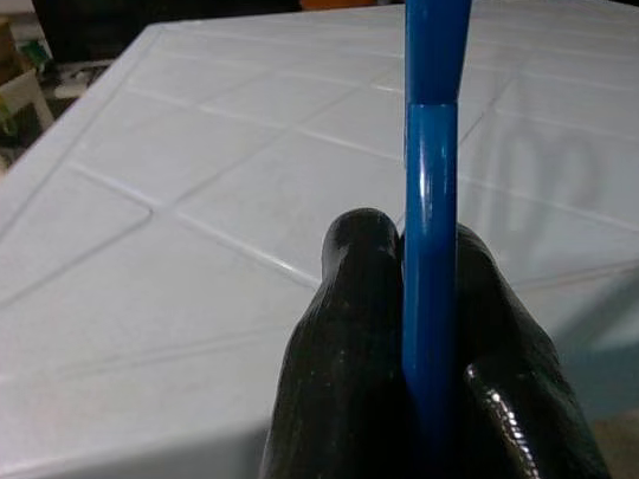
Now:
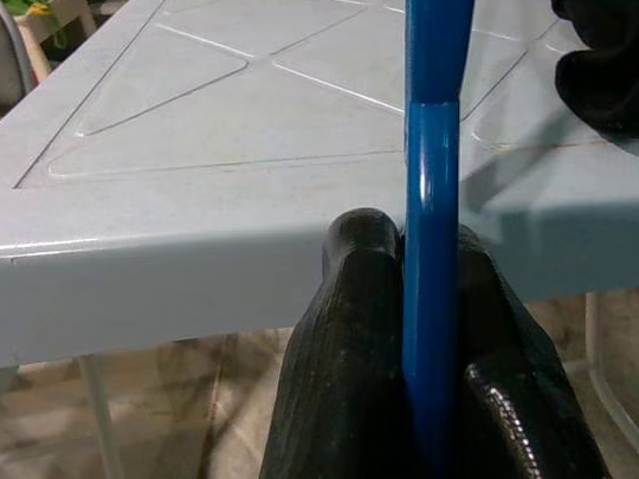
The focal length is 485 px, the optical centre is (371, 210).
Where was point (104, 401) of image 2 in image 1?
out of view
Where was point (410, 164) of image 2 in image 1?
on the gripper
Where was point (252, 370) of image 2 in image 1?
hidden
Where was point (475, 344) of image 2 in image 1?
on the gripper
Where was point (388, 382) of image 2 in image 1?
on the gripper
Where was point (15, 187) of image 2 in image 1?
out of view
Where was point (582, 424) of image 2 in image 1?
on the gripper
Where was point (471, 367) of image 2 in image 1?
on the gripper
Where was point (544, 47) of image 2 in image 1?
hidden
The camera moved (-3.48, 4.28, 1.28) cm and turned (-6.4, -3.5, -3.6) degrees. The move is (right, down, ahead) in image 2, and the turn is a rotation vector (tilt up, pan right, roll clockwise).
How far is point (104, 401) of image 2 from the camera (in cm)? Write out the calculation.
Same point in image 1: out of view, so can't triangulate
Estimated depth ≈ 69.0 cm
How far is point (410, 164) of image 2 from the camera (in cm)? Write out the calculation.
Same point in image 1: it moves with the camera, so can't triangulate
Estimated depth ≈ 6.4 cm
